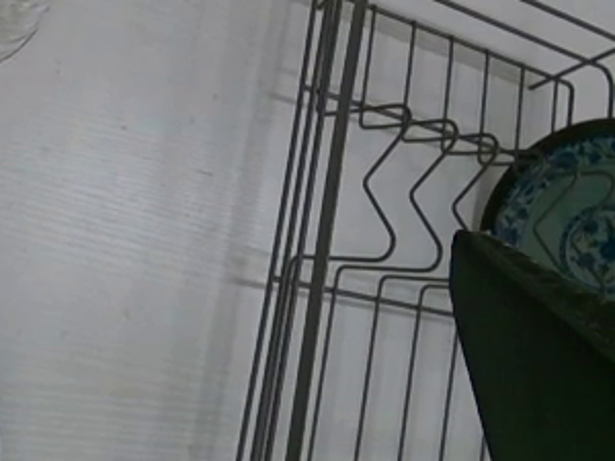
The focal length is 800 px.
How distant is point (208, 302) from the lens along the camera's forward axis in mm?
440

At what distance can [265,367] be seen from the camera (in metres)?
0.455

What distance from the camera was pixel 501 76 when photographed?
1.824ft

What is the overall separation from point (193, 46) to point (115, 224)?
0.361ft

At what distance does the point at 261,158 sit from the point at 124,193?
0.085 metres

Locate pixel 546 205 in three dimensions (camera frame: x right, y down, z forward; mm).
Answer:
(149, -16, 517)

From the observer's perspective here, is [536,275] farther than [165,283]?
No

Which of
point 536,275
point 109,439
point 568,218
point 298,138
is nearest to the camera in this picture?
point 536,275

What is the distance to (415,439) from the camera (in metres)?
0.507

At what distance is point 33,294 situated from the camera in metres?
0.393

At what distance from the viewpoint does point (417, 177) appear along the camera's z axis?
0.517 metres

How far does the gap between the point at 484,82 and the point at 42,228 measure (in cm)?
31.2

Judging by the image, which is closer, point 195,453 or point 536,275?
point 536,275

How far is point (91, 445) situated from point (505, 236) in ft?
0.940

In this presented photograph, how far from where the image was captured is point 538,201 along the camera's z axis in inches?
20.48

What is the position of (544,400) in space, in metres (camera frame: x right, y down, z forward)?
(0.030, 0.021, 0.106)

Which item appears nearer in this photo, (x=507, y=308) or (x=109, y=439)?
(x=507, y=308)

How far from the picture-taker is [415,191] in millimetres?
515

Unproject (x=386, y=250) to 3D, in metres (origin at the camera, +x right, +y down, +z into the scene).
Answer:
(0.047, 0.012, 0.501)

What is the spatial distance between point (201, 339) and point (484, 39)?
0.928 ft

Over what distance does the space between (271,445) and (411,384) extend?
10.3cm

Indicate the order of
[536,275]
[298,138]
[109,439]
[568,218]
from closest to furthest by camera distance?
1. [536,275]
2. [109,439]
3. [298,138]
4. [568,218]

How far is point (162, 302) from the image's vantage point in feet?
1.402
